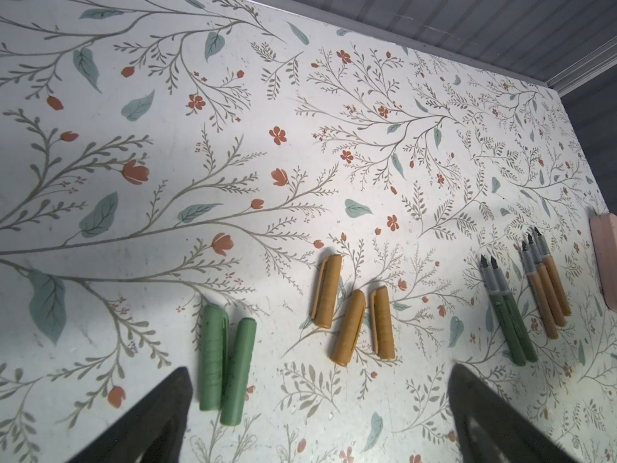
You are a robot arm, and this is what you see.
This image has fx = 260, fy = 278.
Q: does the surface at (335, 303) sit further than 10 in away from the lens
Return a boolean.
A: False
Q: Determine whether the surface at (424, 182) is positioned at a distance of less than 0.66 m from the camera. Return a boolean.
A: True
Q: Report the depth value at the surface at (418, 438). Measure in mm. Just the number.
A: 218
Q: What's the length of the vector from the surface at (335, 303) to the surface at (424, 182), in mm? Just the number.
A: 182
